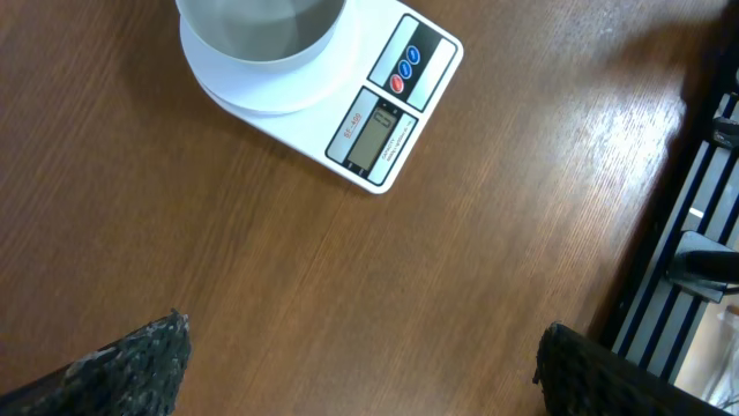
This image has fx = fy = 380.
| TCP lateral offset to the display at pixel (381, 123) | 10 mm right. |
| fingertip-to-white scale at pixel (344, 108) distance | 248 mm. |
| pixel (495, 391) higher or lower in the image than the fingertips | Lower. |
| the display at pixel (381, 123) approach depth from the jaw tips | 246 mm. |
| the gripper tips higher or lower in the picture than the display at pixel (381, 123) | Lower. |
